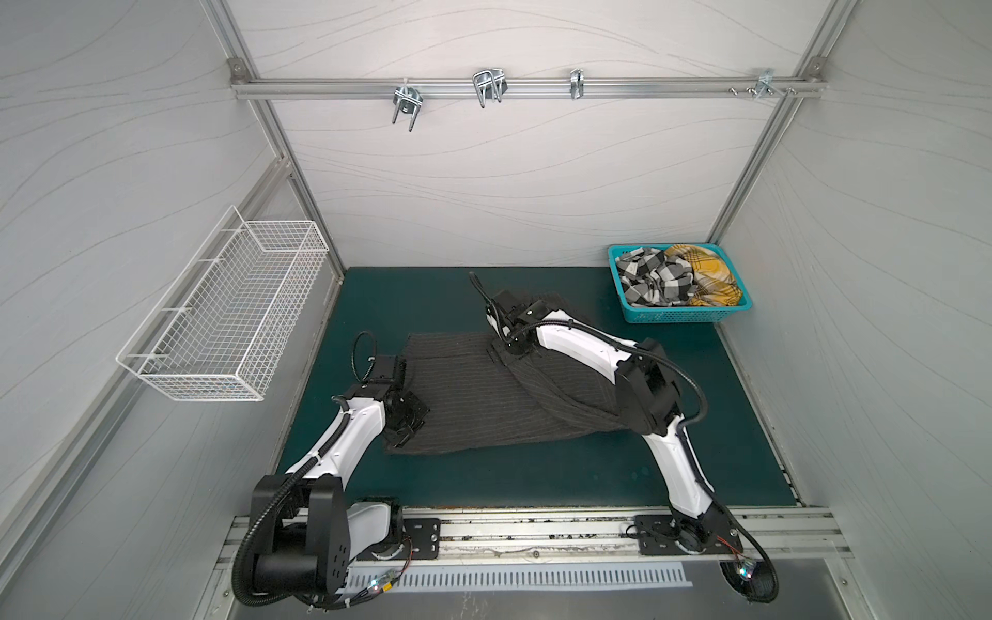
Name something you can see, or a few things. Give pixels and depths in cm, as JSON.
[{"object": "black white checked shirt", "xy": [650, 277], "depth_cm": 111.9}, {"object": "teal plastic basket", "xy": [635, 314], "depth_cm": 106.5}]
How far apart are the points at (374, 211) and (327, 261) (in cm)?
25.6
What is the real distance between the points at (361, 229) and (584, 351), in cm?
83.8
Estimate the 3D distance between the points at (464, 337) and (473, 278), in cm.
30.7
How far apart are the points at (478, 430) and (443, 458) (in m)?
0.101
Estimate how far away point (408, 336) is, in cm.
107.0
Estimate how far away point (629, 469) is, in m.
0.841
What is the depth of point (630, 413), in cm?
58.2
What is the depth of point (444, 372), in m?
0.995
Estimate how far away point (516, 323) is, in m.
0.727
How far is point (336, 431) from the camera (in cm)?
52.2
